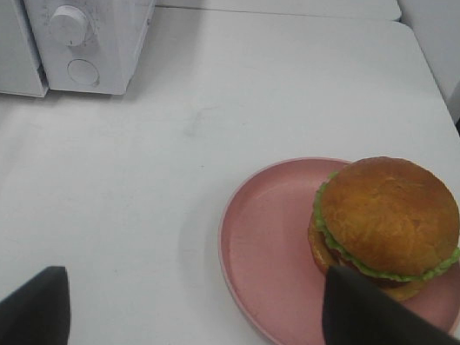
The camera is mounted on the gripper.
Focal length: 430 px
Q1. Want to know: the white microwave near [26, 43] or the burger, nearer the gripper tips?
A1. The burger

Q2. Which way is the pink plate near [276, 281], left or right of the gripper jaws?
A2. Right

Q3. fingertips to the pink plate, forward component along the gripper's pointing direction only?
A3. About 22 cm

